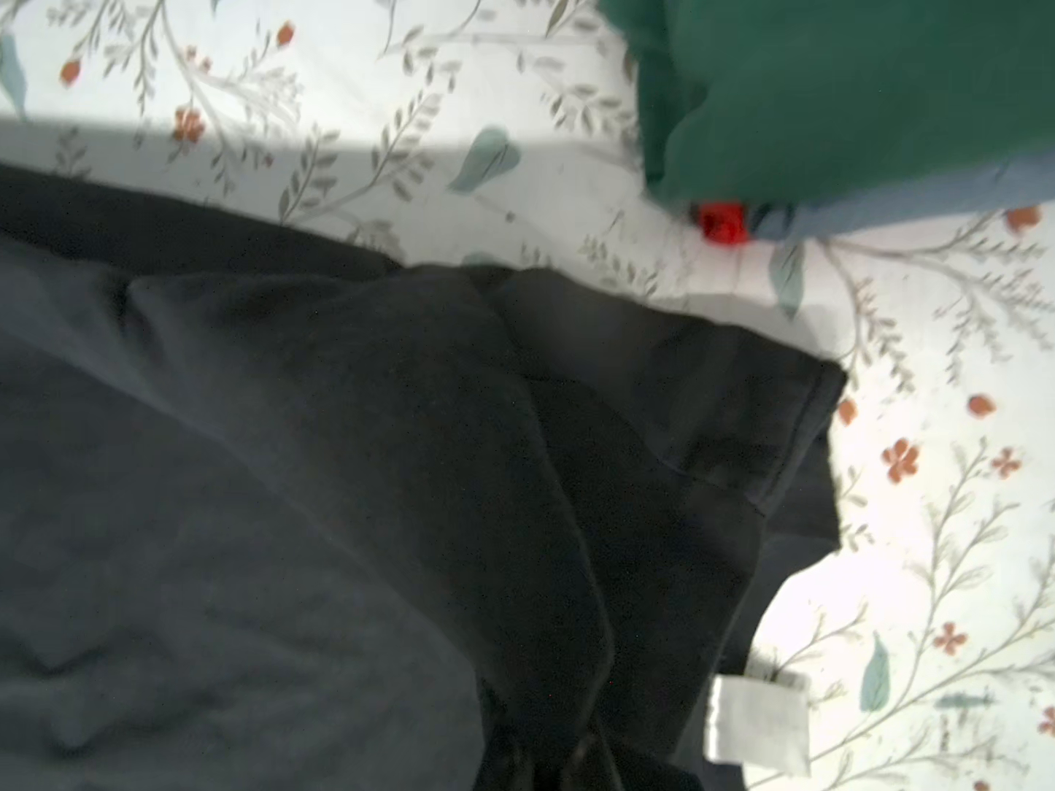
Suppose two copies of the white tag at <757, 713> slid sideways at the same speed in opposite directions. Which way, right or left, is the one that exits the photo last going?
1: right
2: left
2: left
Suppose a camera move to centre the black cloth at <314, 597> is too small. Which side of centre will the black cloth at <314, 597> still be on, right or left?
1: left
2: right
1: left
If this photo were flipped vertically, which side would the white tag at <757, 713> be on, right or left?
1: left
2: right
2: right
